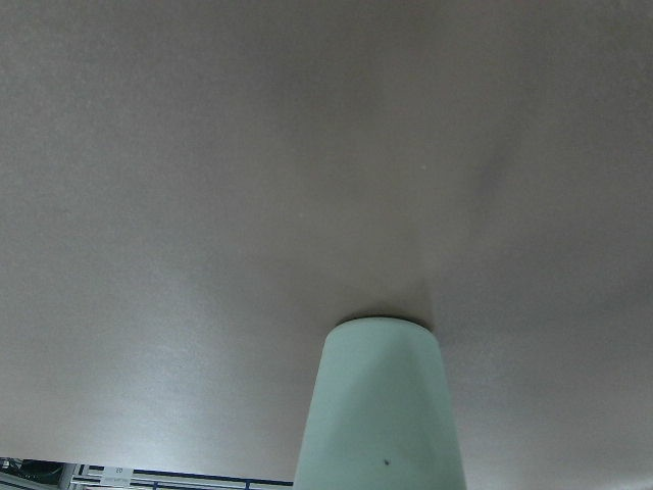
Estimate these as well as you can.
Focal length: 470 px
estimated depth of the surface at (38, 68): 12 centimeters
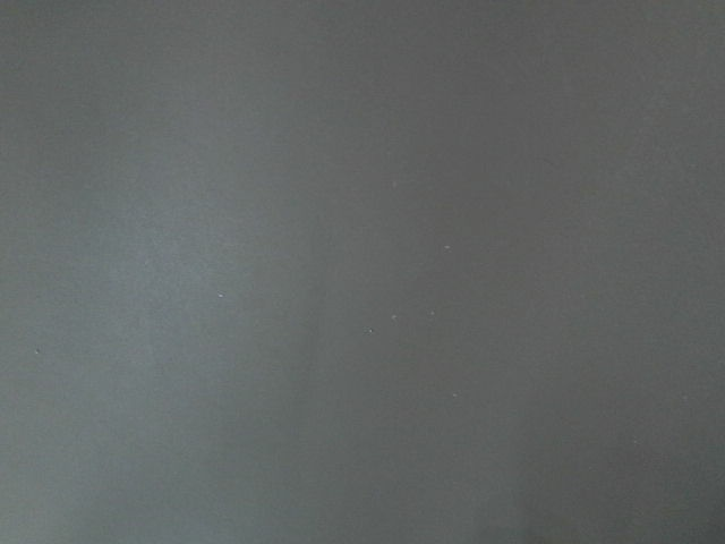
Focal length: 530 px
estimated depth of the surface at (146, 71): 30 centimeters
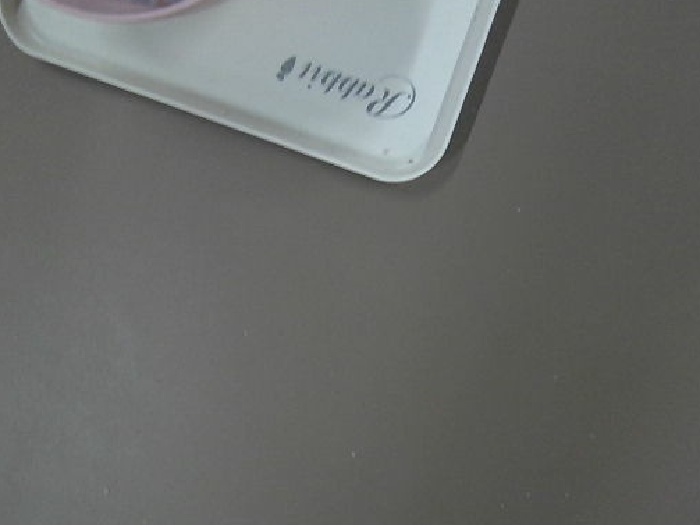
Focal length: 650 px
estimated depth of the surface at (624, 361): 40 centimeters
